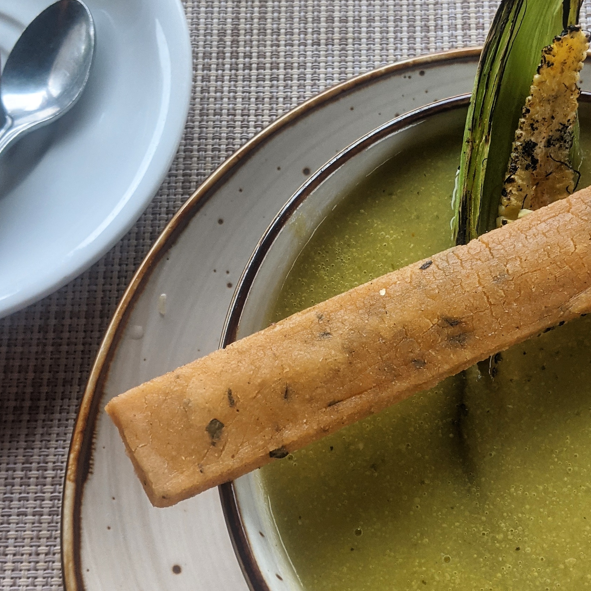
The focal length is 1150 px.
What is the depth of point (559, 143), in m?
0.299
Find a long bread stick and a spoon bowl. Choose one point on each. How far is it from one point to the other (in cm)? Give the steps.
Long bread stick: pixel (486, 297), depth ≈ 27.5 cm
Spoon bowl: pixel (49, 64), depth ≈ 34.6 cm
Gap in the image plane ≈ 14.8 cm
Depth gap = 34.6 - 27.5 = 7.1 cm
Straight-line distance = √(gap in the image plane² + depth gap²) = √(14.8² + 7.1²) = 16.4 cm
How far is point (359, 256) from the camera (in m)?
0.304
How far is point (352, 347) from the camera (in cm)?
27.3
